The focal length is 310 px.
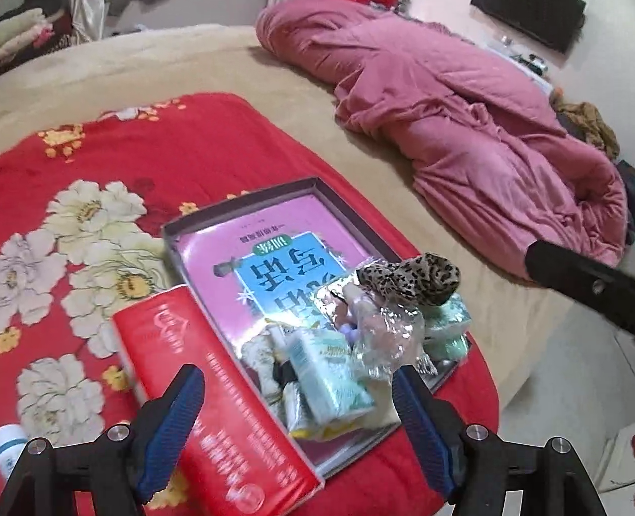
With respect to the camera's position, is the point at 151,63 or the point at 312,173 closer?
the point at 312,173

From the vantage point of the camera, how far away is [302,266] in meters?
0.36

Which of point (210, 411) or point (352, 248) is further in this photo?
point (352, 248)

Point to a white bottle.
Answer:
(6,446)

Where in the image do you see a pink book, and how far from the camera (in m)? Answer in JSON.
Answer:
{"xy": [226, 254], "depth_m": 0.345}

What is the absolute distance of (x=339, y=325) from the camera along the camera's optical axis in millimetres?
307

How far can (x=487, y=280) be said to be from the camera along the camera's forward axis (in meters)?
0.44

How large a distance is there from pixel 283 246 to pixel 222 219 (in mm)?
83

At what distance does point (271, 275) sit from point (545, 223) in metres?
0.52

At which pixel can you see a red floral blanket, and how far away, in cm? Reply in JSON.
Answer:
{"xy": [54, 224], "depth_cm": 30.8}

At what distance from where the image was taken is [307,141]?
577mm

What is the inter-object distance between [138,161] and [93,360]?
0.32m

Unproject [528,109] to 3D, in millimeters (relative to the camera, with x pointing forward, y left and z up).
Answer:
(547, -494, 358)

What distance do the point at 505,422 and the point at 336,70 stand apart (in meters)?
1.19

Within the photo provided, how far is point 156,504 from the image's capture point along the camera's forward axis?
167mm

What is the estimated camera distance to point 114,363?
0.763ft

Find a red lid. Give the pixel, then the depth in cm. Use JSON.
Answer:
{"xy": [216, 396], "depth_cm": 17.5}

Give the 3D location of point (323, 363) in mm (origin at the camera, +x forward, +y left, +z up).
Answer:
(213, -5, -75)

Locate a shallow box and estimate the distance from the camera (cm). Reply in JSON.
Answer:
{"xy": [251, 196], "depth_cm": 38.3}

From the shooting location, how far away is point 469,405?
0.948 ft

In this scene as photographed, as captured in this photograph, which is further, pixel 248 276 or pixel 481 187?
pixel 481 187

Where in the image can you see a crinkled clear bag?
[382,335]

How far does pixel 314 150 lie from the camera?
0.56m
